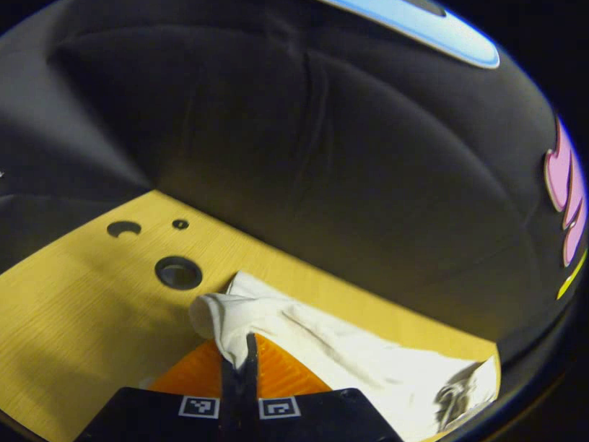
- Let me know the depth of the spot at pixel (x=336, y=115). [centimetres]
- 17.7 centimetres
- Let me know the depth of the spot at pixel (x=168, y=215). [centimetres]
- 29.2 centimetres
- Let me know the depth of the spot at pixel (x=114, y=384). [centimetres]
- 9.4 centimetres
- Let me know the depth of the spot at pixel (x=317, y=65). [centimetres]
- 14.7 centimetres
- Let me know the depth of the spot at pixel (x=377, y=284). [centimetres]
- 31.8 centimetres
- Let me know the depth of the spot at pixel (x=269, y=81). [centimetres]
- 16.3 centimetres
